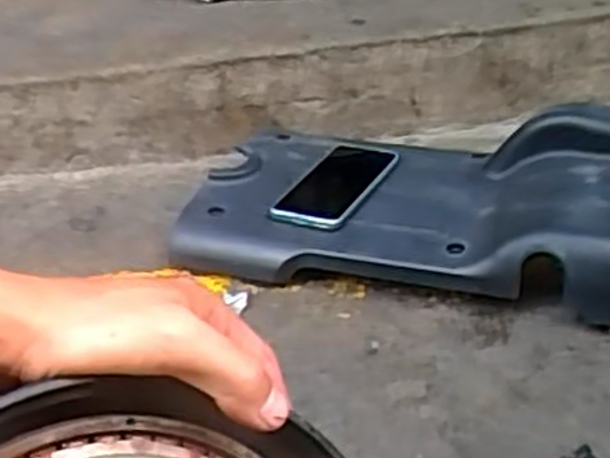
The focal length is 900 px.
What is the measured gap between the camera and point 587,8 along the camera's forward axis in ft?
3.423

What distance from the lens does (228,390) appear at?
0.365m

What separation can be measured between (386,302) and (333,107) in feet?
1.056

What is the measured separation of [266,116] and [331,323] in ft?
1.140

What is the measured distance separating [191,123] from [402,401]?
0.488 meters

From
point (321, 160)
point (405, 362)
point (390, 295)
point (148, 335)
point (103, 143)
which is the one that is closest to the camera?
point (148, 335)

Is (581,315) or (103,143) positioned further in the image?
(103,143)

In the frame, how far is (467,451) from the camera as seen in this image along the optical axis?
659mm

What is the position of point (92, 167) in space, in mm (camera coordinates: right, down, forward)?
(-254, -74, 1075)

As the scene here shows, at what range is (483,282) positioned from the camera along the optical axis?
781mm

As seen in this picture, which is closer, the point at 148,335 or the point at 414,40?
the point at 148,335

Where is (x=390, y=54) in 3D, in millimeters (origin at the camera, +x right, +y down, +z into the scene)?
(98, -201, 1039)

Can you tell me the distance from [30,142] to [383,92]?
419 millimetres

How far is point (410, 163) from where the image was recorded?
93.5 centimetres

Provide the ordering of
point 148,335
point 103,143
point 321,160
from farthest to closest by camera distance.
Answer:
point 103,143
point 321,160
point 148,335

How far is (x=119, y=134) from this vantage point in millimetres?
1061

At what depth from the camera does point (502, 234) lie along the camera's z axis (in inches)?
30.94

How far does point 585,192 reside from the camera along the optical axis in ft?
2.577

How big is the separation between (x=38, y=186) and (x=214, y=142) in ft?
0.703

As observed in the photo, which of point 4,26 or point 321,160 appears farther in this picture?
point 4,26

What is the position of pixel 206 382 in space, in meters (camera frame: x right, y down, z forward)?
(-0.040, 0.062, 0.363)

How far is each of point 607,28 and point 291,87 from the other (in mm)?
371

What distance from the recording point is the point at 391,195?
2.904ft
